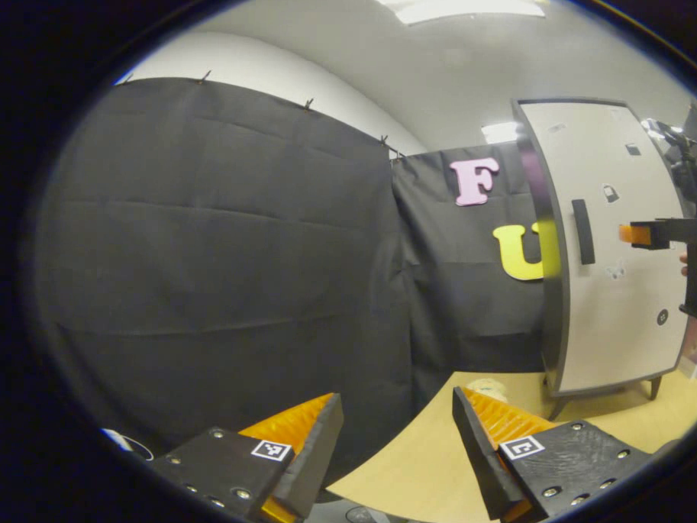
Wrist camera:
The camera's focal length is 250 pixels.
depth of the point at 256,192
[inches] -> Approximately 30.8 in.
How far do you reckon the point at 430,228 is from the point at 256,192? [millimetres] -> The distance is about 905 mm.
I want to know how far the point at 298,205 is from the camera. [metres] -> It's about 0.909 m away.
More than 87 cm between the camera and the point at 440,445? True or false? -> False.
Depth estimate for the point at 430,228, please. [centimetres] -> 125.0 cm.
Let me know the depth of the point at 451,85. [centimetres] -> Approximately 180.7 cm.
